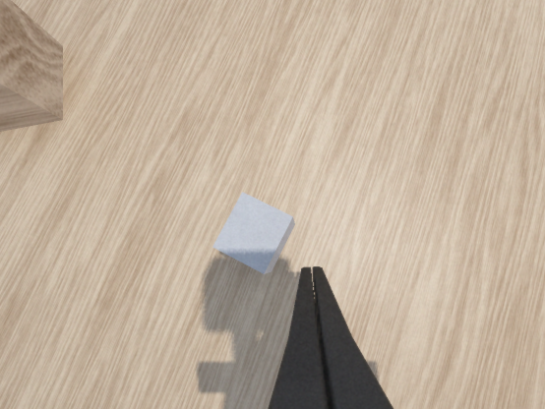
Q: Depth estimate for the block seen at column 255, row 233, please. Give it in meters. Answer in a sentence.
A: The photo places the block seen at column 255, row 233 at a depth of 0.148 m.
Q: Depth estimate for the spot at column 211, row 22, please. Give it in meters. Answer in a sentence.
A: The photo places the spot at column 211, row 22 at a depth of 0.214 m.
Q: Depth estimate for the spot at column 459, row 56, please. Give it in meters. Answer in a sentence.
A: The photo places the spot at column 459, row 56 at a depth of 0.187 m.
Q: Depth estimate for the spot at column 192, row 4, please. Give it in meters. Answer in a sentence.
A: The photo places the spot at column 192, row 4 at a depth of 0.218 m.
